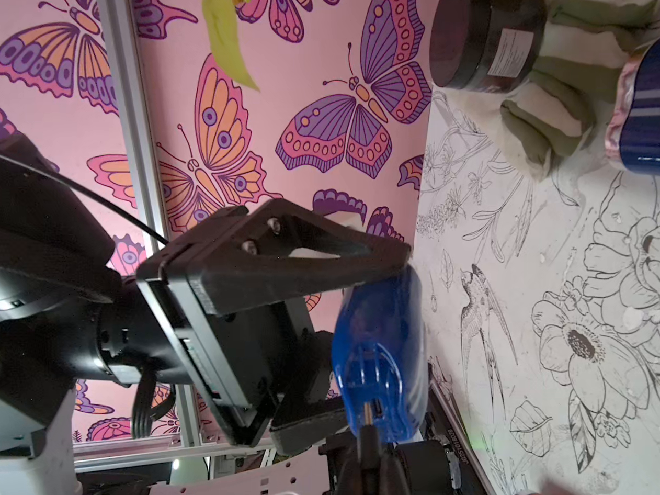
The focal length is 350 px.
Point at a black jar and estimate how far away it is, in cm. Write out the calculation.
Pixel: (491, 14)
Edge pixels: (433, 24), (538, 48)
Span in the image = √((538 − 433)² + (48 − 24)²) = 108 px
Real span ≈ 8.1 cm
Depth = focal length × real span / span in the image = 350 × 8.1 / 108 = 26.2 cm
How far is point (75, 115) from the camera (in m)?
0.47
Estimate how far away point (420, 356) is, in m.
0.13
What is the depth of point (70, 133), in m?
0.48
